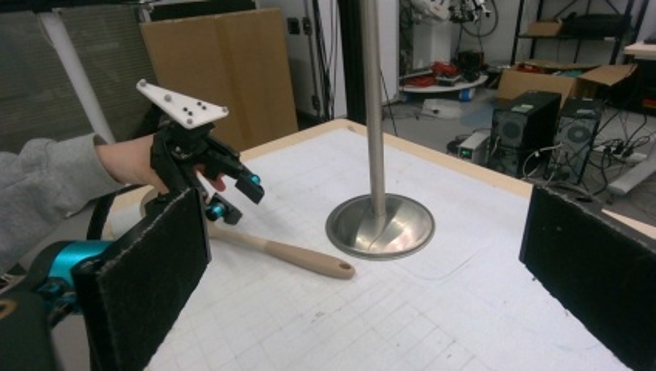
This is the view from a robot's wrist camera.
> Would pixel <580, 87> be farther from the viewpoint than pixel <339, 353>?
Yes
> Would pixel <416, 88> be farther from the viewpoint than pixel <410, 159>?
Yes
> Would pixel <296, 169> be farther from the viewpoint than pixel <180, 67>?
No
> How far is pixel <180, 67> to pixel <358, 79>?
3.1 feet
> Pixel <296, 169> and pixel <580, 87>: distance?
8.0 feet
> Estimate the true distance between pixel <416, 88> and pixel <339, 353>.
9.5 feet
> How far does the camera sit from pixel <358, 79>?
5.1 feet
